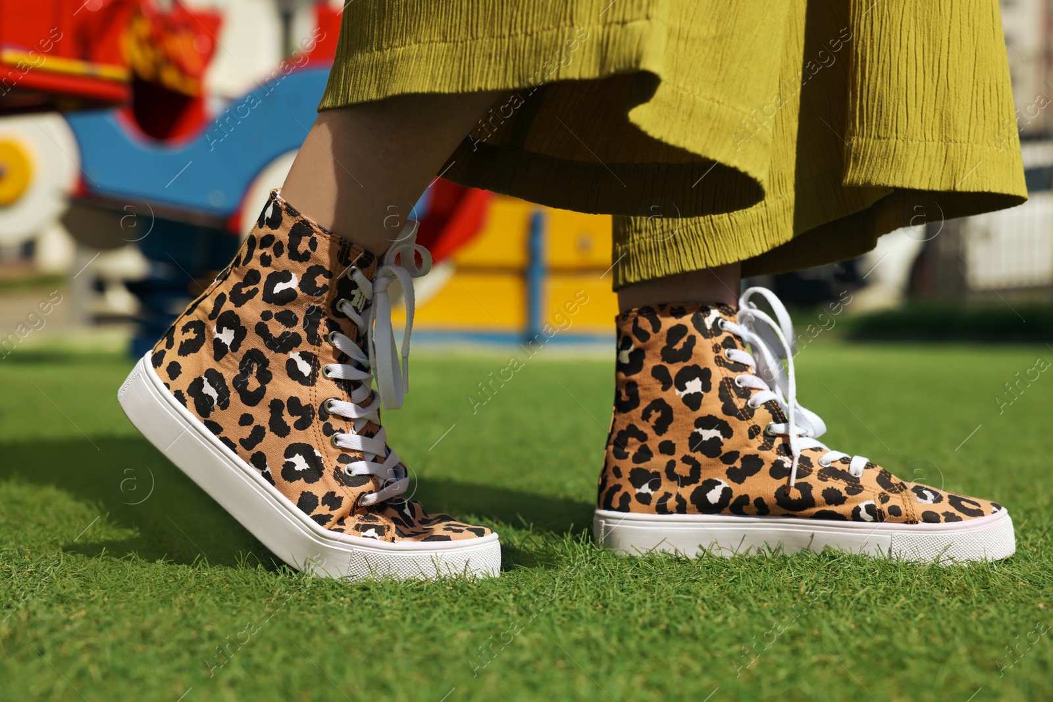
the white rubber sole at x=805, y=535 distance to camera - 757 mm
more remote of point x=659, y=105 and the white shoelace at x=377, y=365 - The white shoelace at x=377, y=365
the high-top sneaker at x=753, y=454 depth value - 774 mm
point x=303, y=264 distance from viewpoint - 707 mm
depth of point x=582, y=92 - 754 mm
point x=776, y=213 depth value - 821 mm
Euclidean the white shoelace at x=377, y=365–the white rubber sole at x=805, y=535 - 298 mm
